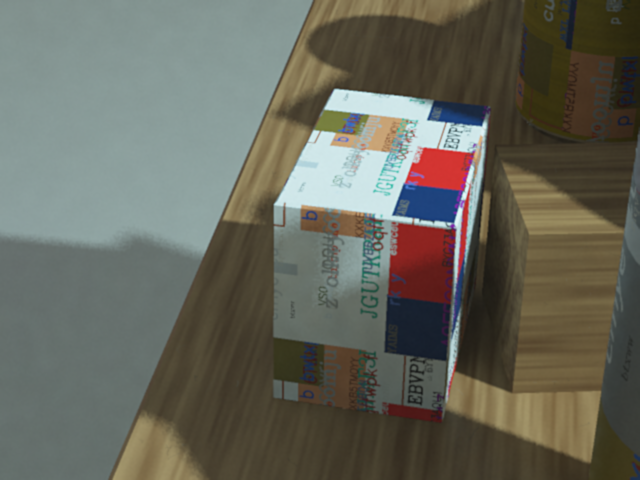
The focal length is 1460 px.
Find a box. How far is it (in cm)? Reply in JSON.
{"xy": [379, 254], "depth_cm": 40.2}
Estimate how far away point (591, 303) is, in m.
0.425
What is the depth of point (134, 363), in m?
1.844
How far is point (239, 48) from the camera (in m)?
2.704
